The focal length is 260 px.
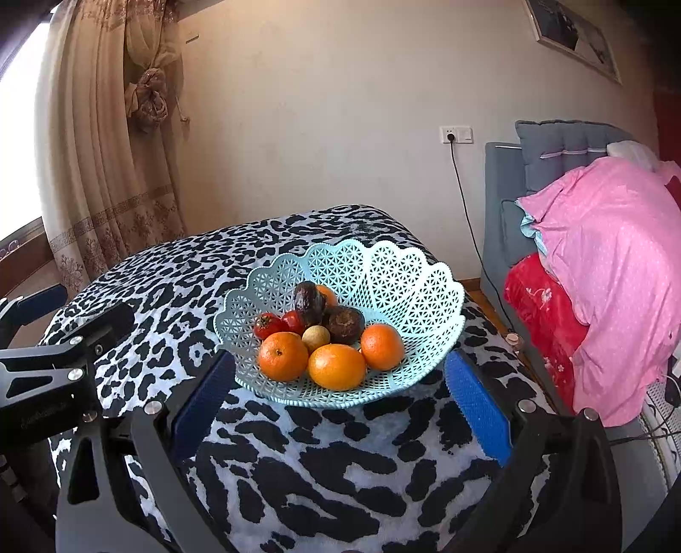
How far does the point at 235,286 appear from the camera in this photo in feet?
1.18

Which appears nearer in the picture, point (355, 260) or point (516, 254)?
point (355, 260)

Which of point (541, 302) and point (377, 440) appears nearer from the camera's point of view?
point (377, 440)

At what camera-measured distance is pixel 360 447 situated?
0.15 m

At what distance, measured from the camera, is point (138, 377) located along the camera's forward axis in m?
0.22

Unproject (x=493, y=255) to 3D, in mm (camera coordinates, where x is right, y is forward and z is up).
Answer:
(825, 1202, 128)

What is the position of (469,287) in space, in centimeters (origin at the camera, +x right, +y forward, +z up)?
(79.2, 143.6, -5.1)

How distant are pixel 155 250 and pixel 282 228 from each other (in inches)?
14.18

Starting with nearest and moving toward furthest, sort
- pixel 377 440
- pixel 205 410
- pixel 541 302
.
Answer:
pixel 205 410, pixel 377 440, pixel 541 302

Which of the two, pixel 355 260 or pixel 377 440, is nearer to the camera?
pixel 377 440

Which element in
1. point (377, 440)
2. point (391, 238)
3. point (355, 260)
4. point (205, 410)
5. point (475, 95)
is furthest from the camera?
point (475, 95)

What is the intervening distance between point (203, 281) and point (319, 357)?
0.930 feet

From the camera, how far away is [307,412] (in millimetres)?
182

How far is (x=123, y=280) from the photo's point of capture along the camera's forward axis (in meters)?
0.45

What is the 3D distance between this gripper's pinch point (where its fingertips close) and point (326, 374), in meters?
0.06

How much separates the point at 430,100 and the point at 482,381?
1.35 metres

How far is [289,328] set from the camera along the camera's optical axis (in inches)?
9.39

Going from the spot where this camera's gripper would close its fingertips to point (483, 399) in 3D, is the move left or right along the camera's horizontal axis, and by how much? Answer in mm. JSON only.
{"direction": "right", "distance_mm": 49}

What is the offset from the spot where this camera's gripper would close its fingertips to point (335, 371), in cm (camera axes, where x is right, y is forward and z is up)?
(-0.3, 5.3, -3.1)

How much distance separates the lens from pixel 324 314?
0.797ft

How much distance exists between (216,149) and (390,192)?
936mm

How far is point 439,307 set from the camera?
8.92 inches

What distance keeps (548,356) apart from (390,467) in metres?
0.99

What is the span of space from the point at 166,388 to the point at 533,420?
28.7cm

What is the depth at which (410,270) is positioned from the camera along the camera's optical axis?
27.5 cm

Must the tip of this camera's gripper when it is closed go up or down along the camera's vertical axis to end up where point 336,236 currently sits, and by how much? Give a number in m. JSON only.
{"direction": "up", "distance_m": 0.114}

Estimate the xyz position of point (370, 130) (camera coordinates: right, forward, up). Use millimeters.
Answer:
(160, 1097, 709)
